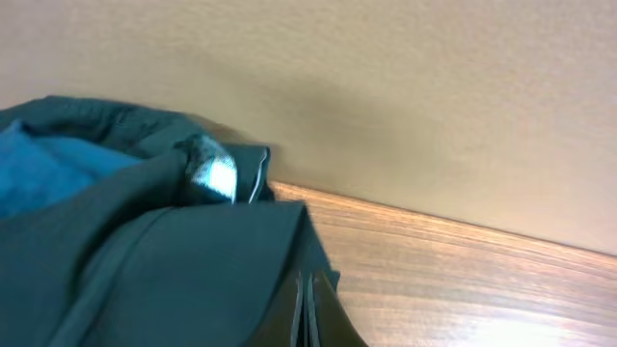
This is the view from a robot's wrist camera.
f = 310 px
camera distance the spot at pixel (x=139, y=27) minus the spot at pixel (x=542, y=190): -5.0 in
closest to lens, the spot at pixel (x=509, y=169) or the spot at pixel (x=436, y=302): The spot at pixel (x=509, y=169)
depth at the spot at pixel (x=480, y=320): 13.0 in
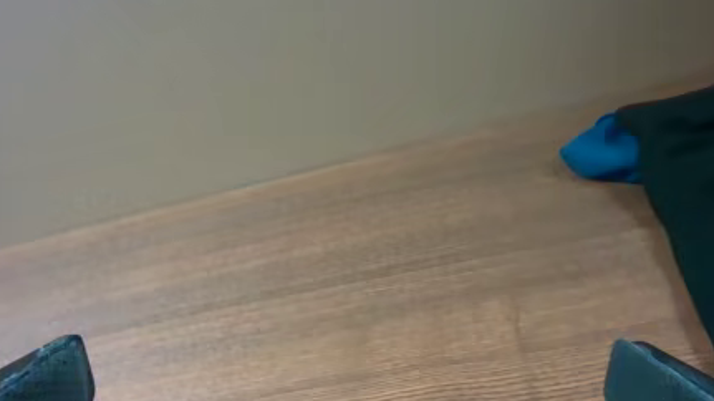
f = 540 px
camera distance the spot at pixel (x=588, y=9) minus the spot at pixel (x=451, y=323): 6.8 in
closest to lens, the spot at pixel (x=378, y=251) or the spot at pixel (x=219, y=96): The spot at pixel (x=378, y=251)
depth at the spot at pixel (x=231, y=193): 25.5 in
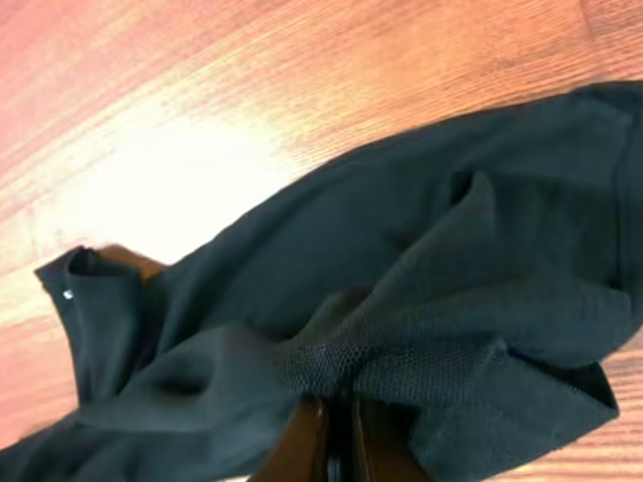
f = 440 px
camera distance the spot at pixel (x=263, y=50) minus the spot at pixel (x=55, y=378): -4.1 in
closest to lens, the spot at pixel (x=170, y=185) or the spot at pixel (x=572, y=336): The spot at pixel (x=572, y=336)
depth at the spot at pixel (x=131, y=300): 13.5 in
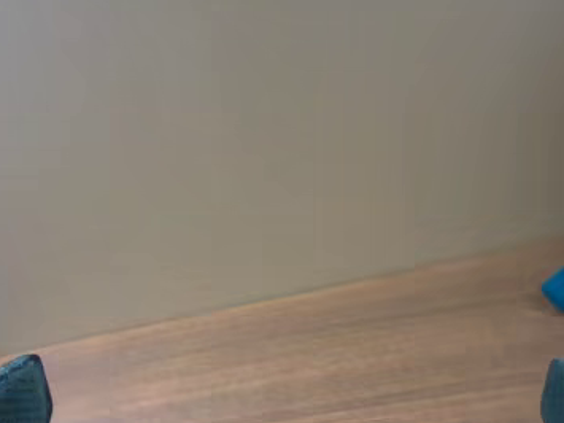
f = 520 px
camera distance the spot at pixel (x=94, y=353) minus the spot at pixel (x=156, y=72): 3.8 in
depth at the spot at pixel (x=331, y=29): 21.3 in
